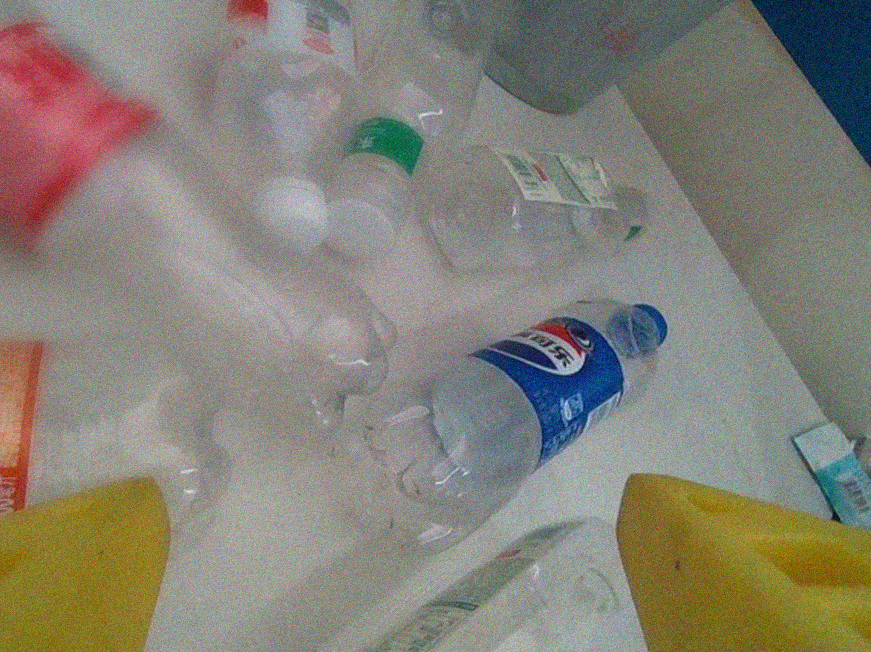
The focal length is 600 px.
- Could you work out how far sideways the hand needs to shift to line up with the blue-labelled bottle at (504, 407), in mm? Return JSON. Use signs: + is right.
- {"right_mm": 45}
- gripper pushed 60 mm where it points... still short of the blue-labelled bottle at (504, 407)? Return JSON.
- {"result": true}
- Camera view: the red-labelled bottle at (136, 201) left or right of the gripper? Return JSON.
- {"result": "left"}
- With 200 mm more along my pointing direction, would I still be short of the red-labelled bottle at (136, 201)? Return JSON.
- {"result": false}
